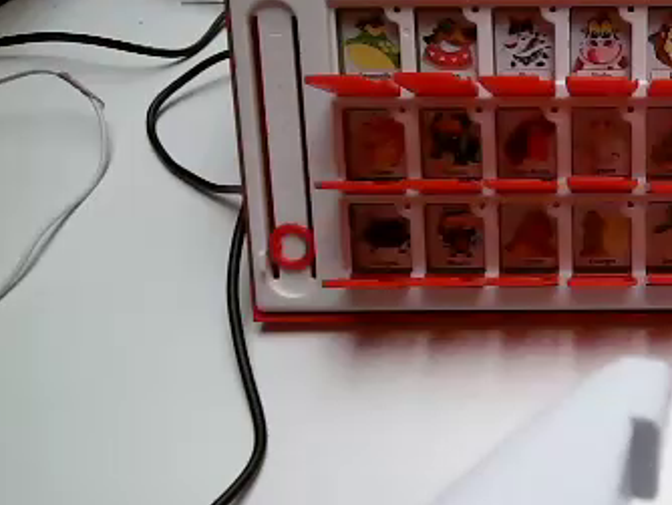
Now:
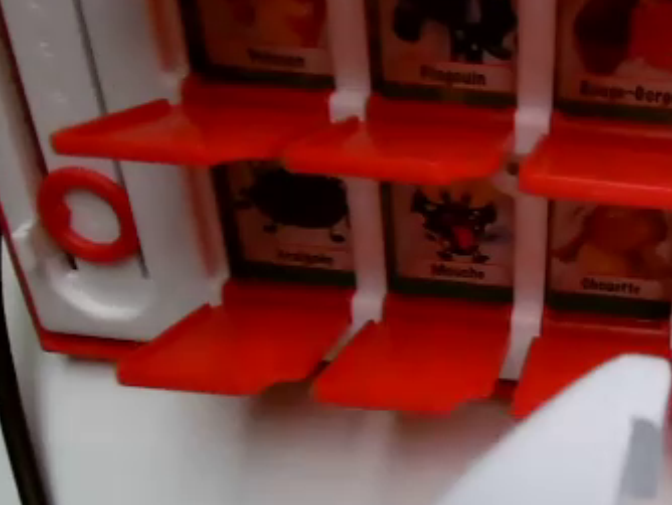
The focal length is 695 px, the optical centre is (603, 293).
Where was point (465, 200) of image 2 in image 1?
[461, 226]
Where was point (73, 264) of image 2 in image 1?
[277, 275]
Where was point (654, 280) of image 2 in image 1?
[551, 257]
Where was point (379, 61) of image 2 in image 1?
[424, 168]
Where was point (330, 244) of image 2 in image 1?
[399, 255]
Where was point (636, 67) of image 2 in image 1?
[531, 161]
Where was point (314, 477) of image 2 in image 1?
[391, 369]
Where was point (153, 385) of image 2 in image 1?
[337, 289]
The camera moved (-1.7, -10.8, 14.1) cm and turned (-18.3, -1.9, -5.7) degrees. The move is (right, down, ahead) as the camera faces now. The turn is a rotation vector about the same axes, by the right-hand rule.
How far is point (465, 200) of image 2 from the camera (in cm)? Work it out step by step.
In image 1: (461, 226)
Lens distortion: small
Corrected for the turn = (461, 226) rotated by (18.3, 1.9, 5.7) degrees = (493, -27)
Disparity in y = -27 - 200 = -227 px
Pixels from centre = -27 - 293 = -320 px
Depth = (focal length * move down - pixels from centre * move ahead) / disparity = (695 * (-10.8) - (-320) * 14.1) / (-227) = (-7506 - (-4512)) / (-227) = -2994 / (-227) = 13.2 cm
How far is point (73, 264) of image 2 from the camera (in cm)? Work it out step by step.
In image 1: (277, 275)
Lens distortion: small
Corrected for the turn = (277, 275) rotated by (18.3, 1.9, 5.7) degrees = (298, 11)
Disparity in y = 11 - 264 = -253 px
Pixels from centre = 11 - 293 = -282 px
Depth = (focal length * move down - pixels from centre * move ahead) / disparity = (695 * (-10.8) - (-282) * 14.1) / (-253) = (-7506 - (-3976.2)) / (-253) = -3529.8 / (-253) = 14.0 cm
